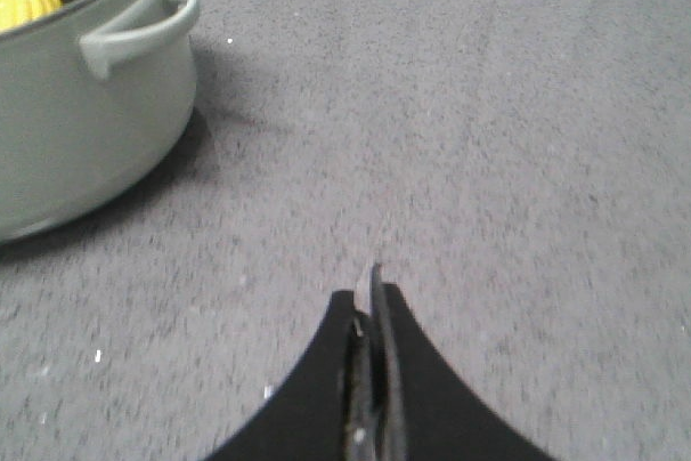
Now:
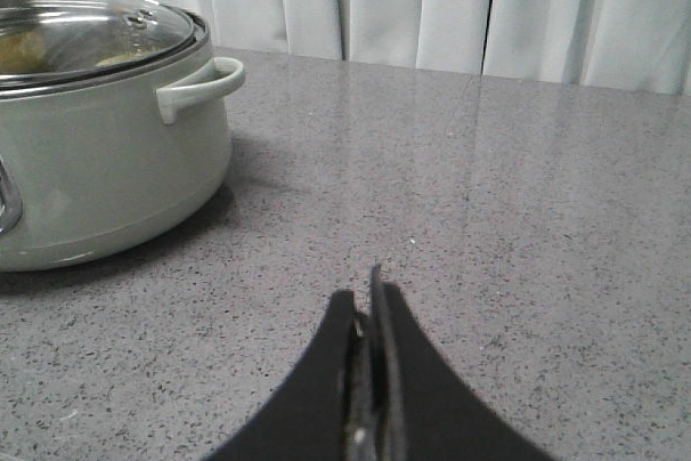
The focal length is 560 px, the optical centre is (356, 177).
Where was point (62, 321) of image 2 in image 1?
[3, 311]
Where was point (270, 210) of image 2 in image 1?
[246, 158]
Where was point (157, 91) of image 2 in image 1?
[84, 38]
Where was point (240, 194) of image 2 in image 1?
[211, 134]
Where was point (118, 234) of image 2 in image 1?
[58, 208]
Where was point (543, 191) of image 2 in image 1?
[568, 131]
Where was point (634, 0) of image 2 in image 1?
out of view
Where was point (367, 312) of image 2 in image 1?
on the gripper
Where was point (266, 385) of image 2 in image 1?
[235, 406]
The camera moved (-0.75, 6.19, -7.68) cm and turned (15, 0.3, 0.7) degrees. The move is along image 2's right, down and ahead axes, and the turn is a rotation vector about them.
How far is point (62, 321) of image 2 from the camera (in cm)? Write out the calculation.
Same point in image 1: (3, 311)
Lens distortion: small
Corrected for the turn = (3, 311) rotated by (-15, -0.3, -0.7) degrees = (-37, 486)
Shift in y = 486 - 321 = 165 px
Pixels from centre = 486 - 177 = 309 px
Depth = (focal length · move down - pixels from centre · move ahead) / shift = (560 · 6.19 - 309 · (-7.68)) / 165 = (3466.4 - (-2373.12)) / 165 = 5839.52 / 165 = 35.4 cm
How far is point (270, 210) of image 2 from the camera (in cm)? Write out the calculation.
Same point in image 1: (246, 158)
Lens distortion: small
Corrected for the turn = (246, 158) rotated by (-15, -0.3, -0.7) degrees = (241, 308)
Shift in y = 308 - 210 = 98 px
Pixels from centre = 308 - 177 = 131 px
Depth = (focal length · move down - pixels from centre · move ahead) / shift = (560 · 6.19 - 131 · (-7.68)) / 98 = (3466.4 - (-1006.08)) / 98 = 4472.48 / 98 = 45.6 cm
